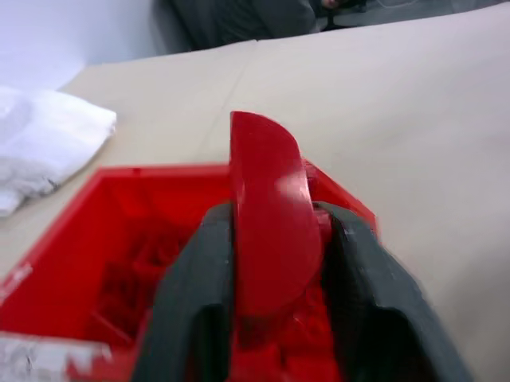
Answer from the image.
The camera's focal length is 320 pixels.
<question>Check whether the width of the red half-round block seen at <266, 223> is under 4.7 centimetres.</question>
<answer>yes</answer>
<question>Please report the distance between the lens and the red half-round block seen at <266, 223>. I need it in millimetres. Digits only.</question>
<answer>70</answer>
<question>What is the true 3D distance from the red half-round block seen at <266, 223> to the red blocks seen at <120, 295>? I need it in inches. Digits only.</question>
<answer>6.8</answer>
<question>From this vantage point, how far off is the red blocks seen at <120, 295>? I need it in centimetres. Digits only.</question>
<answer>20.6</answer>
